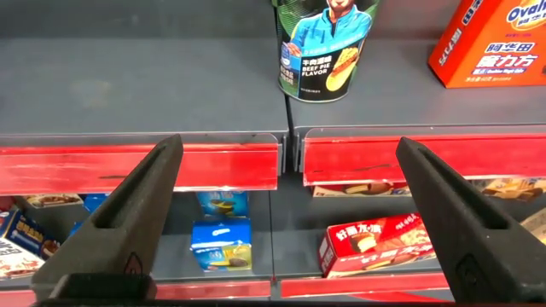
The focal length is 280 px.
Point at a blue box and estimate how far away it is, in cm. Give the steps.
Location: (220, 248)
Edge pixels: (191, 246), (250, 244)
Size in the image = sqrt((250 - 191)^2 + (246 - 244)^2) = 59 px
True size: about 9.1 cm
Distance = focal length * true size / size in the image = 280 * 9.1 / 59 = 43.2 cm
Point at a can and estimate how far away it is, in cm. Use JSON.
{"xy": [322, 26], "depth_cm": 18.3}
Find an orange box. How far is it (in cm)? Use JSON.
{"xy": [490, 50], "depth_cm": 21.8}
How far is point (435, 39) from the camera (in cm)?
29.2
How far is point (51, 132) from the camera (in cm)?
20.9
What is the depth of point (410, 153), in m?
0.11
